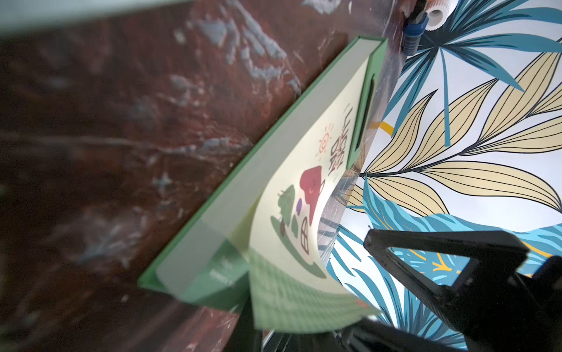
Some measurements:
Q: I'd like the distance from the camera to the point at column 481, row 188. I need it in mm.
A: Roughly 407 mm
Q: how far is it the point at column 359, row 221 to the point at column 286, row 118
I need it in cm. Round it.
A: Roughly 53 cm
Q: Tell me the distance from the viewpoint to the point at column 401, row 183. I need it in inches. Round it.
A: Roughly 19 in
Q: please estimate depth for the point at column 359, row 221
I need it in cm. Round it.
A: Roughly 54 cm
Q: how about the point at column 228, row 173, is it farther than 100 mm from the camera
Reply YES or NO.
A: NO
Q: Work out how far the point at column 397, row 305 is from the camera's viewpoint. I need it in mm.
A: Roughly 517 mm
